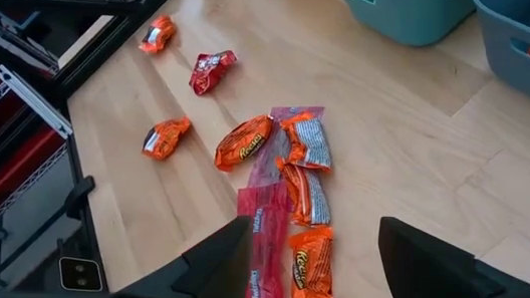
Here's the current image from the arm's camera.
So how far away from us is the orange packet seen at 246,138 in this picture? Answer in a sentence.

The orange packet seen at 246,138 lies at roughly 13.3 inches from the camera.

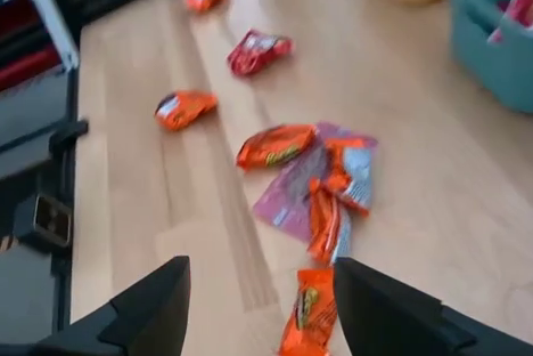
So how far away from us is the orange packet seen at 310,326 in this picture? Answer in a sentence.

The orange packet seen at 310,326 lies at roughly 9.4 inches from the camera.

